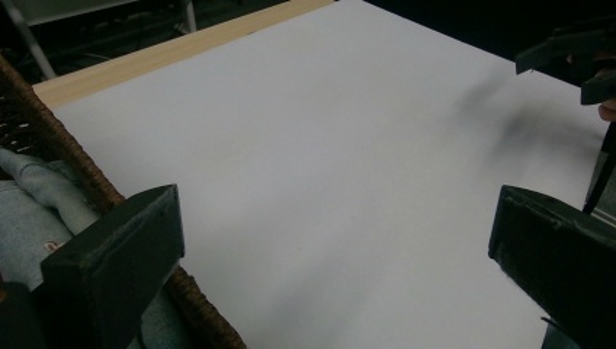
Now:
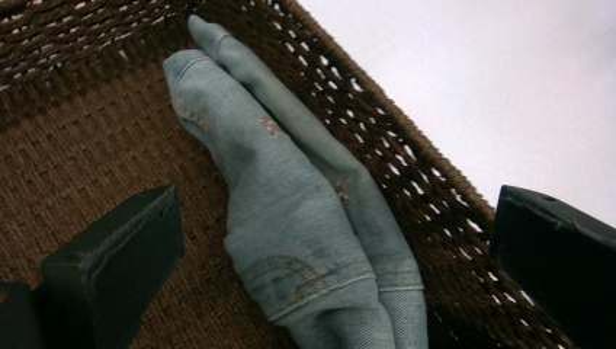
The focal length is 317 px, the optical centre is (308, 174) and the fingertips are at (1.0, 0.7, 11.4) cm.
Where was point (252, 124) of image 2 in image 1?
[33, 249]
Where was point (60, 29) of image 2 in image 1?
out of view
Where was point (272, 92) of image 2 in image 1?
[69, 212]
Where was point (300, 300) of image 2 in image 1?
out of view
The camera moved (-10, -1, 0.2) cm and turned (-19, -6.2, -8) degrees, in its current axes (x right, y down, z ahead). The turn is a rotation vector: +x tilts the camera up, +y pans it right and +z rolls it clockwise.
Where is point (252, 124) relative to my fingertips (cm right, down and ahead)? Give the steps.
In image 1: (33, 249)
Lens distortion: small
Corrected for the turn = (33, 249) rotated by (19, 6.2, 8) degrees = (89, 108)
Shift in x = 89 − 252 = -163 px
Pixels from centre = 89 − 308 = -219 px
Depth = (focal length × move right − pixels from centre × move ahead) ÷ shift = (317 × (-10) − (-219) × 0.2) ÷ (-163) = (-3170 − (-43.8)) ÷ (-163) = -3126.2 ÷ (-163) = 19.2 cm
Right of the camera = (x − centre x) × depth ÷ focal length = (252 − 308) × 19.2 ÷ 317 = -3.4 cm
Down from the camera = (y − centre y) × depth ÷ focal length = (124 − 174) × 19.2 ÷ 317 = -3.0 cm
Offset = (right, down, depth) − fingertips = (-3.4, -3.0, 19.2) − (1.0, 0.7, 11.4) = (-4.4, -3.7, 7.8) cm
Between the fingers? no
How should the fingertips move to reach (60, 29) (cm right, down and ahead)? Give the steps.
In image 1: out of view, so can't triangulate
Estimated depth ≈ 23.9 cm
Right of the camera ≈ -18.9 cm
Down from the camera ≈ -11.1 cm
Offset = (right, down, depth) − fingertips = (-18.9, -11.1, 23.9) − (1.0, 0.7, 11.4) = (-19.9, -11.8, 12.5) cm
Between the fingers? no
